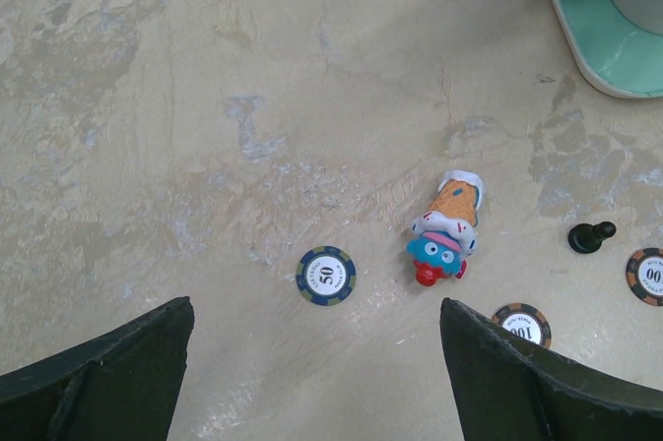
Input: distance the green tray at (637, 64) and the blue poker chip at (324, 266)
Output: 28.6 centimetres
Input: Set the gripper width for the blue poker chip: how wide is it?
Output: 4.0 centimetres
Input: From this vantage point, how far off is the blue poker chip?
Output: 28.4 centimetres
